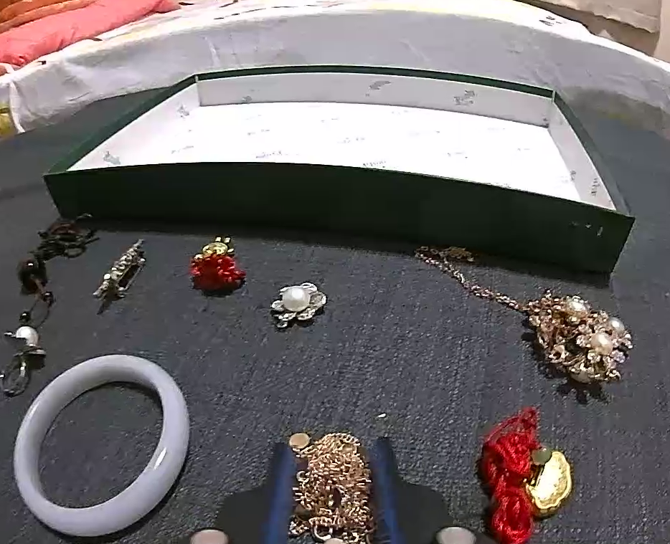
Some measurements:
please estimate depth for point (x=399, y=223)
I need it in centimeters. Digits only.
20.0
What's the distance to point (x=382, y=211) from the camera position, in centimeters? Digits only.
19.8
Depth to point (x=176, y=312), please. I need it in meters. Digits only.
0.176
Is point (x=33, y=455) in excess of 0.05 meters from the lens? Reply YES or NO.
YES
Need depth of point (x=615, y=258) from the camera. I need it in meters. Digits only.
0.177
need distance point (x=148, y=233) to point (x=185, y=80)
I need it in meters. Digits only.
0.222
